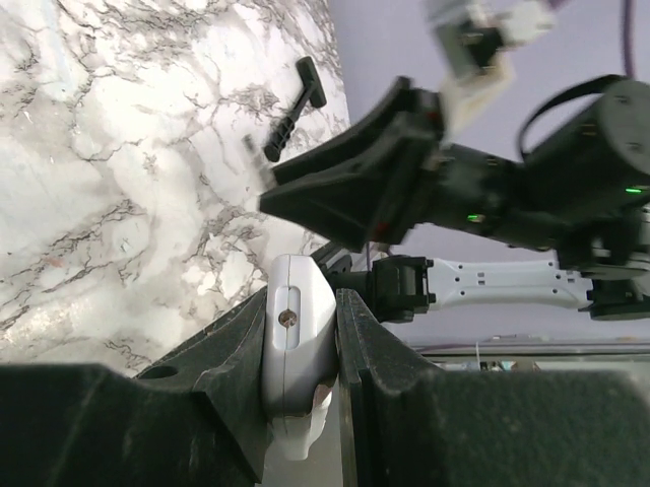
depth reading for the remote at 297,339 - 107 mm
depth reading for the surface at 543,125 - 693 mm
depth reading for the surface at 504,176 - 255 mm
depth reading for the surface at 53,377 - 34 mm
